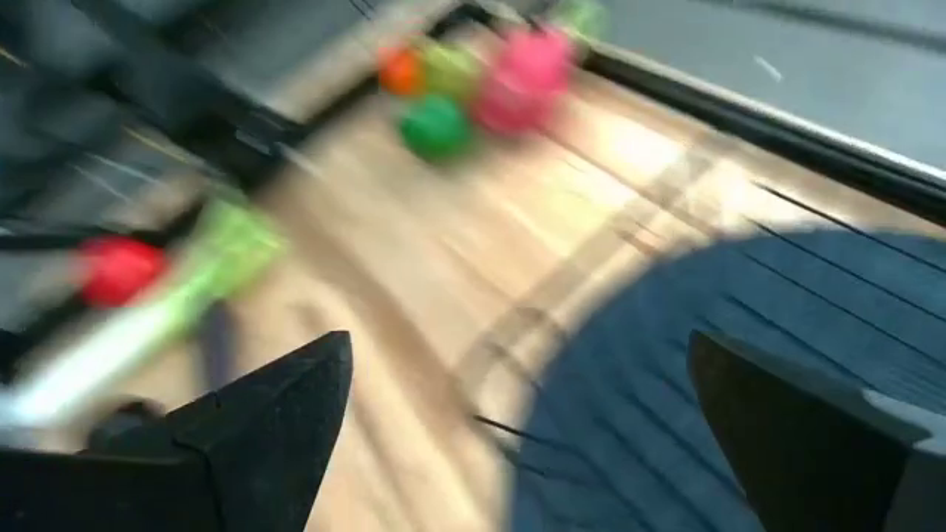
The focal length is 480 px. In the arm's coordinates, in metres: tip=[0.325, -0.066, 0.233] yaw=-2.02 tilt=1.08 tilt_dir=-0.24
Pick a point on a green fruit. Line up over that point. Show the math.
Green fruit: pixel (435, 124)
Spot straight below the gripper: below the picture
Error right in the picture ≈ -0.126 m
Error up in the picture ≈ 0.363 m
Picture right, in the arm's axes = (cos(yaw), sin(yaw)) = (cos(-2.02), sin(-2.02)) = (-0.434, -0.901)
Picture up, in the arm's axes = (-sin(yaw), cos(yaw)) = (0.901, -0.434)
Move = error right × picture right + error up × picture up = -0.126 × (-0.434, -0.901) + 0.363 × (0.901, -0.434) = (0.382, -0.044) m
Goal = tip + move = (0.325, -0.066) + (0.382, -0.044) = (0.707, -0.110) m
Length of the move = √(0.382² + (-0.044)²) = 0.385 m
Lined up before the move (within 0.02 m)? 0.385 ≥ 0.02, so no
